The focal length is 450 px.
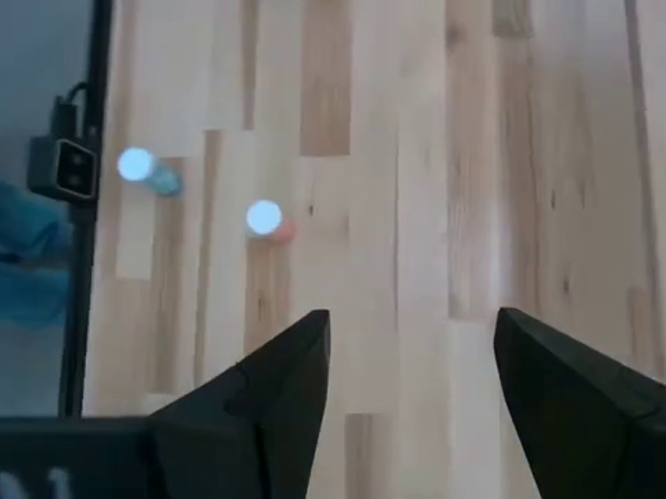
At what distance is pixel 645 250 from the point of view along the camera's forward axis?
36.8cm

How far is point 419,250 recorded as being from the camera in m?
0.392

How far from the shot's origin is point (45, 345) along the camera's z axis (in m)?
1.292

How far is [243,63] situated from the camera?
17.12 inches

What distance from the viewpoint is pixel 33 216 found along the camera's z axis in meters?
1.195

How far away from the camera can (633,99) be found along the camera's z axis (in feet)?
1.267

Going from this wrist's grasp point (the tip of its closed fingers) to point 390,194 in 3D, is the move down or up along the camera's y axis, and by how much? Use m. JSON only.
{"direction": "up", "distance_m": 0.069}

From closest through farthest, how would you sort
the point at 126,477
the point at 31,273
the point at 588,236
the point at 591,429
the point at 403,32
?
1. the point at 126,477
2. the point at 591,429
3. the point at 588,236
4. the point at 403,32
5. the point at 31,273

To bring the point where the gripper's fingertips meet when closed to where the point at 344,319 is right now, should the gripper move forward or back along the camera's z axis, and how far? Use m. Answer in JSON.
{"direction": "forward", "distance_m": 0.285}

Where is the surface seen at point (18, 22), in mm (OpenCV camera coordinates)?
(-940, -682, 1426)

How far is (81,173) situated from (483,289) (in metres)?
0.365

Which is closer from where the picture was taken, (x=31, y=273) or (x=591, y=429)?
(x=591, y=429)

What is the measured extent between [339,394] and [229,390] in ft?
1.101

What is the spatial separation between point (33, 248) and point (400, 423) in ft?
3.934

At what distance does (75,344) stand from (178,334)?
0.093 metres

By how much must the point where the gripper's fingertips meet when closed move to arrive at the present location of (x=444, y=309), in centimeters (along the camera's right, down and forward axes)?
(7.8, 3.3, 27.5)

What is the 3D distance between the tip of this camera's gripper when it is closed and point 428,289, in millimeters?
287

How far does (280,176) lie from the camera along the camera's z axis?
1.364 feet

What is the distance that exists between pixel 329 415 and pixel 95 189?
0.958 ft

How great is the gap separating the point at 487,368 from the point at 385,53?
0.302 metres

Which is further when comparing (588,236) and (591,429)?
(588,236)

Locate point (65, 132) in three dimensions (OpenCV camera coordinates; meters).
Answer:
(-0.228, -0.100, 0.403)

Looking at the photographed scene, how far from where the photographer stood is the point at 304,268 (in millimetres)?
403

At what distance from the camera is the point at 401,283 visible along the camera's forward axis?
390mm

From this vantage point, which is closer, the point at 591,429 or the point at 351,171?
the point at 591,429

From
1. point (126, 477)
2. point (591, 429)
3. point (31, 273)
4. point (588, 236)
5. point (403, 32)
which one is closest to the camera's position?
point (126, 477)

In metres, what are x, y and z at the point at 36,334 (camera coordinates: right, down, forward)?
(-0.813, 0.236, 1.298)
